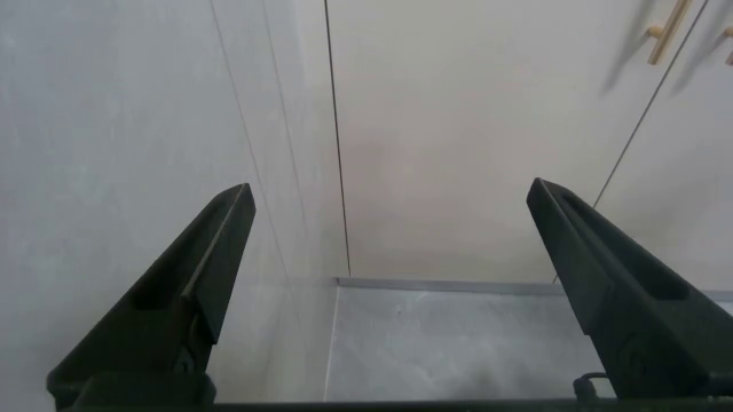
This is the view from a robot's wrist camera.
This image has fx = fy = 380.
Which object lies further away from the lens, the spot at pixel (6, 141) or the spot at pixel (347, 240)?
spot at pixel (347, 240)
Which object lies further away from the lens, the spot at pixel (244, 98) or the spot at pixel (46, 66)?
spot at pixel (244, 98)
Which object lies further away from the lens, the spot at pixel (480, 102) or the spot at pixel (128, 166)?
spot at pixel (480, 102)
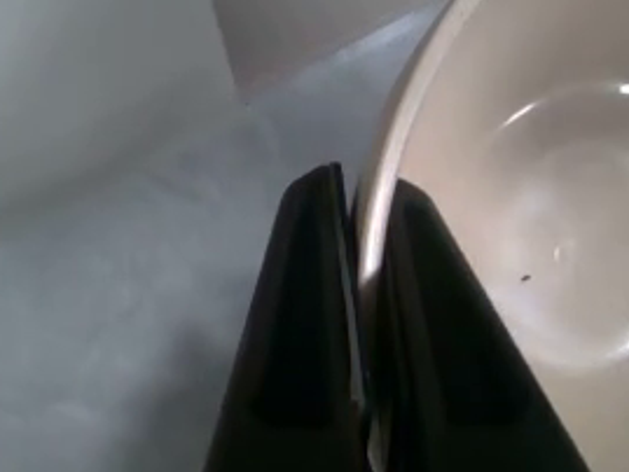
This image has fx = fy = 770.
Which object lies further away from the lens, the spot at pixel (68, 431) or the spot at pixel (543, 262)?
spot at pixel (68, 431)
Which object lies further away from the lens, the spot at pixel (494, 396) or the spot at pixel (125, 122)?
spot at pixel (125, 122)
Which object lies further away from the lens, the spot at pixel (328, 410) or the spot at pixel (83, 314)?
spot at pixel (83, 314)
